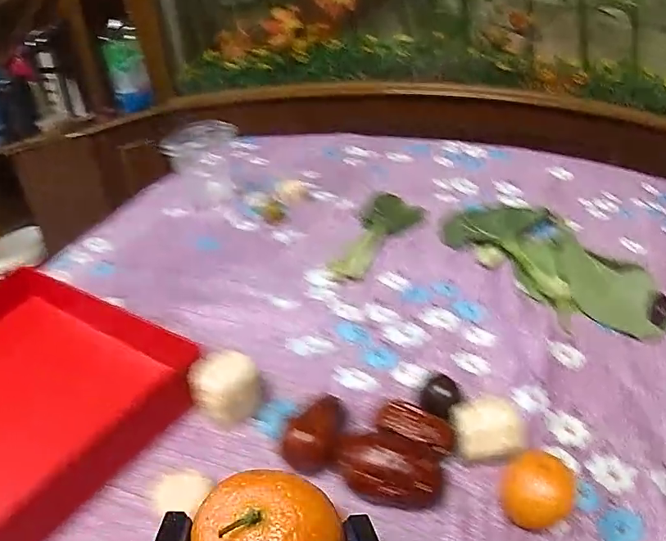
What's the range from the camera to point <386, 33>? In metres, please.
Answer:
1.289m
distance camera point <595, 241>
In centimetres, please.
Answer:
43.8cm
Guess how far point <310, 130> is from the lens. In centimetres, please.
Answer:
139.5cm
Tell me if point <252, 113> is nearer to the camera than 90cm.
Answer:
No
